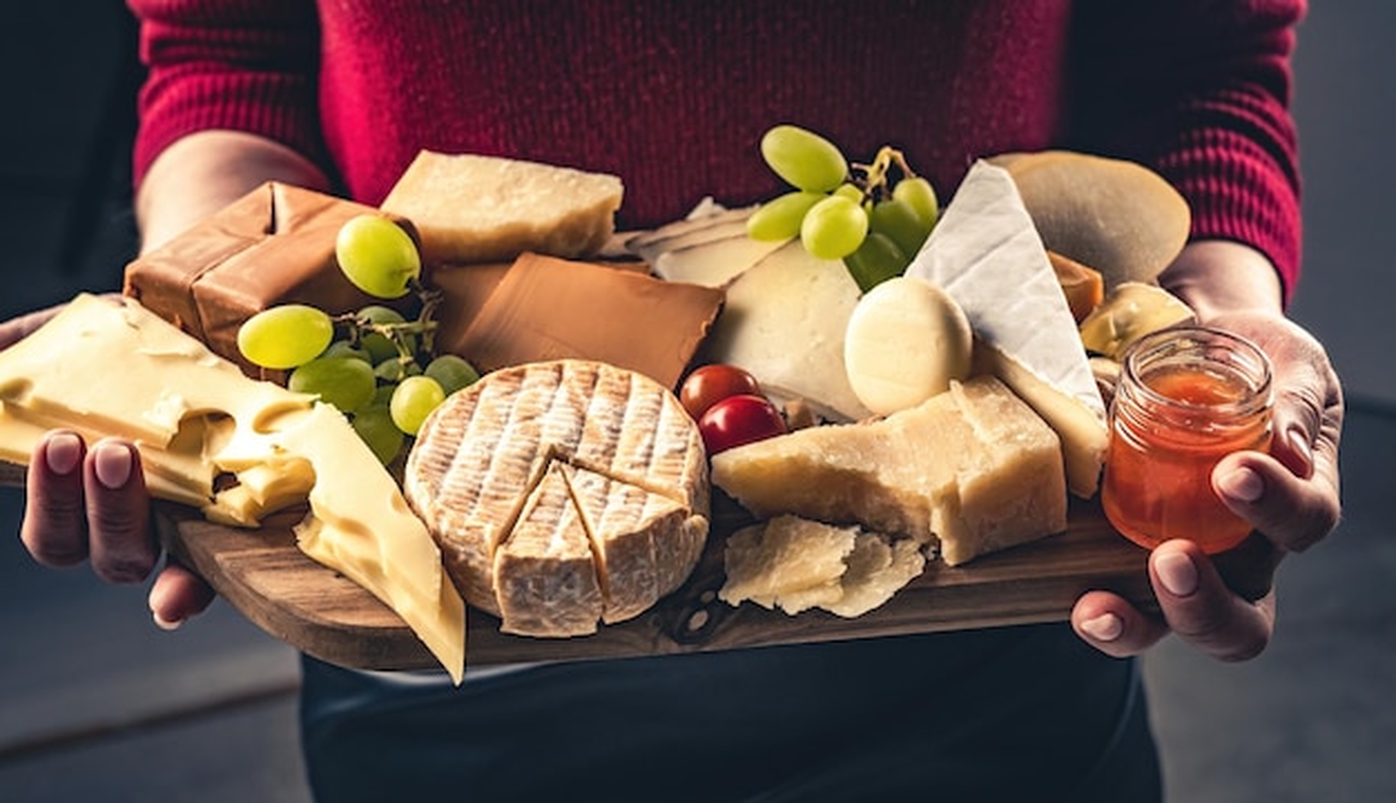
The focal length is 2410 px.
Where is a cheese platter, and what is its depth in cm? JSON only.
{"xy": [685, 612], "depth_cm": 84.6}
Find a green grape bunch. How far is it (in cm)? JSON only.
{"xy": [364, 342], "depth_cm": 92.9}
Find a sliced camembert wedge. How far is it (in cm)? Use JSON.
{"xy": [1018, 313], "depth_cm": 90.4}
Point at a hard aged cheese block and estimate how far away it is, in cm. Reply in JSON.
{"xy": [917, 471], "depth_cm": 86.0}
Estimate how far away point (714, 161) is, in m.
1.03
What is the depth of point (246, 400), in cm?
88.8
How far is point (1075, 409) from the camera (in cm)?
87.2
